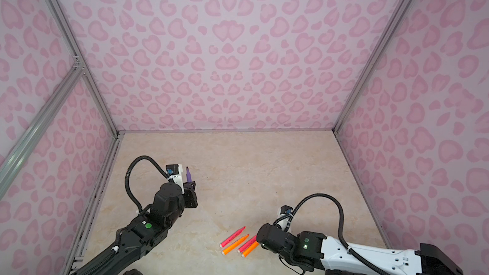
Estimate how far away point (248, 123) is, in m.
1.234
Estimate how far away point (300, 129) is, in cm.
126.2
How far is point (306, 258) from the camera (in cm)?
56.0
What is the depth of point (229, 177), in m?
1.047
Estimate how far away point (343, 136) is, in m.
1.224
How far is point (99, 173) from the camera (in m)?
1.126
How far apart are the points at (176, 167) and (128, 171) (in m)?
0.170
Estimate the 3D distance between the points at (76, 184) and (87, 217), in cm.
14.8
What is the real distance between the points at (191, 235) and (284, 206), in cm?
37.1
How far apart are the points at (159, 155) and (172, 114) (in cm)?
21.8
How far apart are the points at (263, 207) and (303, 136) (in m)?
0.479
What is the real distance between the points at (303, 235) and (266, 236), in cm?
9.4
